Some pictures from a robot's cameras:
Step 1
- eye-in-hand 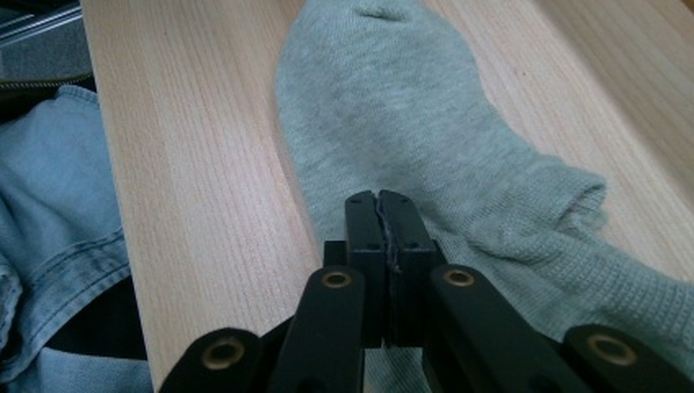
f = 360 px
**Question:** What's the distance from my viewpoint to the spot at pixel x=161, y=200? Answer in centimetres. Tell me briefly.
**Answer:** Roughly 12.8 cm.

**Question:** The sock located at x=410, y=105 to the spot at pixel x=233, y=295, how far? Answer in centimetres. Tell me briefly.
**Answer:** 8.1 cm or so.

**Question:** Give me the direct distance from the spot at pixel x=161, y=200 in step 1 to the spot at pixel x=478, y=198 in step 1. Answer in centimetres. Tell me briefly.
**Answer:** My estimate is 10.8 cm.

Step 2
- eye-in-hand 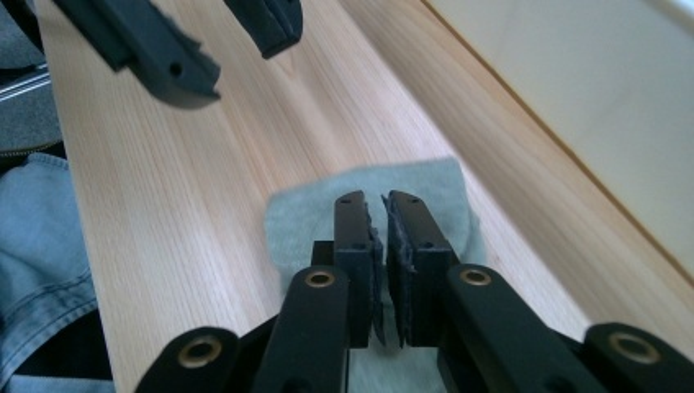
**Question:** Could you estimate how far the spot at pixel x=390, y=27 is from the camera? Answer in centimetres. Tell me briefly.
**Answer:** That's 20.6 cm.

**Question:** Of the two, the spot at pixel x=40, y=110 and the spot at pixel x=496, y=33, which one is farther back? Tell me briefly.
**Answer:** The spot at pixel x=40, y=110 is the farther one.

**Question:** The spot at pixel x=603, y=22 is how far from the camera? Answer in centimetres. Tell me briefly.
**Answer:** The camera is 11.7 cm from the spot at pixel x=603, y=22.

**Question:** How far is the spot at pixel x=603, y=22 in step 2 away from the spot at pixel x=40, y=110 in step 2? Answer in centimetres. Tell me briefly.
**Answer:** About 143.6 cm apart.

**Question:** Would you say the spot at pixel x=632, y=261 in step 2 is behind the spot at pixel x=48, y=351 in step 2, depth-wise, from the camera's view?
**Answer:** nope

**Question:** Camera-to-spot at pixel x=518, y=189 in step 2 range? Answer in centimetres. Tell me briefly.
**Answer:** It's roughly 16.0 cm from the lens.

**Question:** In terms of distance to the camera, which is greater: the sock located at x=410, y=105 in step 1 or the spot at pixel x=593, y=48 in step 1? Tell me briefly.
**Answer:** That's the spot at pixel x=593, y=48 in step 1.

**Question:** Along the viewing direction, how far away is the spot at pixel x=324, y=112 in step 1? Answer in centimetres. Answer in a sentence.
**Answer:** The spot at pixel x=324, y=112 in step 1 sits about 11.0 cm away.

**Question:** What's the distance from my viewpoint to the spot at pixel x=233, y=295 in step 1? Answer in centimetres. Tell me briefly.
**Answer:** Depth: 11.5 cm.

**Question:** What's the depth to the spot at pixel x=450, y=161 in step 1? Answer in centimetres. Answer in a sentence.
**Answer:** The camera is 10.2 cm from the spot at pixel x=450, y=161 in step 1.

